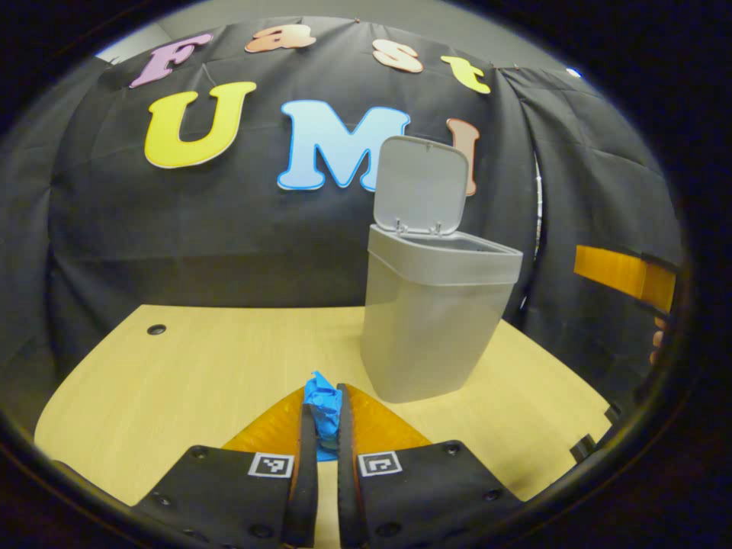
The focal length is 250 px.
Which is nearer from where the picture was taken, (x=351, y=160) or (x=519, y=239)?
(x=351, y=160)

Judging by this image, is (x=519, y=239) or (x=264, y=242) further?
(x=519, y=239)

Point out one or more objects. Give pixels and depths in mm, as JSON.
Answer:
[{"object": "crumpled paper", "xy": [323, 408], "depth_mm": 102}, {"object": "bin", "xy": [434, 328], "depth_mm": 312}]

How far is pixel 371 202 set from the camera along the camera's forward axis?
66.6cm

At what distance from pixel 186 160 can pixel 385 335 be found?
0.681m

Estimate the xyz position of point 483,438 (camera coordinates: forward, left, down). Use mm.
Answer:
(271, -207, 288)

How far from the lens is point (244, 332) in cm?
51.7

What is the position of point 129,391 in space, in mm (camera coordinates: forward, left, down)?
(227, 412, 245)

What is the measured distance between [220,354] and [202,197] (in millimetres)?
460

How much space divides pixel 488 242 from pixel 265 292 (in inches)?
23.78

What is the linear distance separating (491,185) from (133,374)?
3.950 ft

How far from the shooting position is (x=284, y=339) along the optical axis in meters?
0.517

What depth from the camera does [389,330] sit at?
13.47 inches

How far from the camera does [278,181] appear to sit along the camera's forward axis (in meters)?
0.568

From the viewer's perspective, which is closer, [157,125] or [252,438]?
[252,438]

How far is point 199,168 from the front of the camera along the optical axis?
18.75 inches

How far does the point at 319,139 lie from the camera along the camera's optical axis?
22.00 inches

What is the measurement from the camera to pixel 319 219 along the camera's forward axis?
643mm
